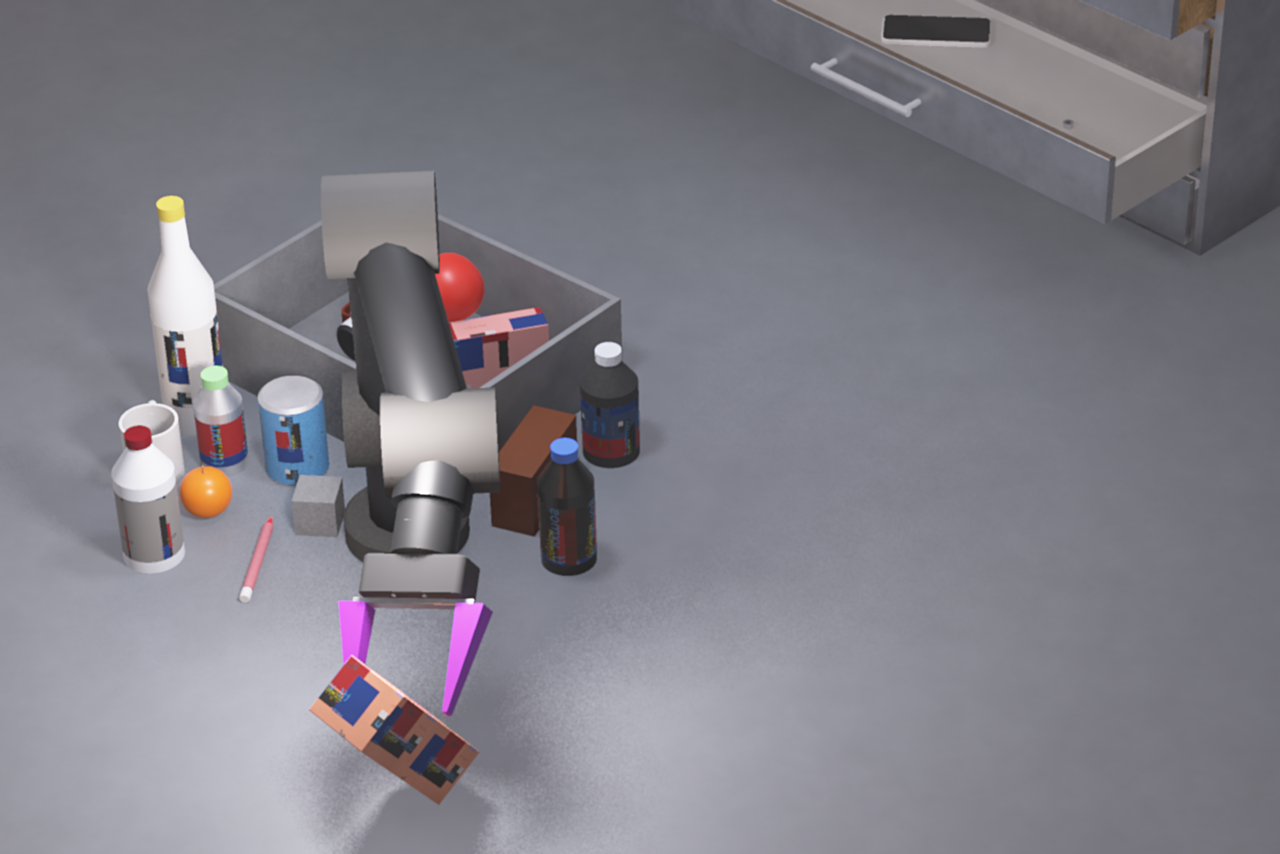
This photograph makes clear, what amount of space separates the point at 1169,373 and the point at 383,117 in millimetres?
1169

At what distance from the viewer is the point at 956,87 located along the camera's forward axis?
13.286ft

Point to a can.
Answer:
(293, 429)

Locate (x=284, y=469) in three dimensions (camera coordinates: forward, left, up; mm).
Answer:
(3752, 410, -49)

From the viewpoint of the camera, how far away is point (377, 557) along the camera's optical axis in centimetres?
328.6

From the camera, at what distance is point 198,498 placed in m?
3.689

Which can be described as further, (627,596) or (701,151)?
(701,151)

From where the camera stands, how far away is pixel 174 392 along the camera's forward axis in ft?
12.534

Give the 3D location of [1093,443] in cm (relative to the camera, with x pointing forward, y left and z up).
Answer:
(380.5, -53.0, -1.9)

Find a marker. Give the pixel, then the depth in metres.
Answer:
[256, 561], 3.640 metres

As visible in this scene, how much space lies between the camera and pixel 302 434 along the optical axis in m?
3.724

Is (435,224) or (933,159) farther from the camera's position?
(933,159)

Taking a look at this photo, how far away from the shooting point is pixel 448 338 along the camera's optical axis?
131.66 inches

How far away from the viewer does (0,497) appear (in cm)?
376.4

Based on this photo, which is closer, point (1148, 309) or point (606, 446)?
point (606, 446)

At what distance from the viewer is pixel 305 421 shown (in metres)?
3.716

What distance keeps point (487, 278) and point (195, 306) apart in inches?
16.03

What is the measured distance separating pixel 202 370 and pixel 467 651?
728 millimetres

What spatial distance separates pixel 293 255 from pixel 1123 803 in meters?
1.276
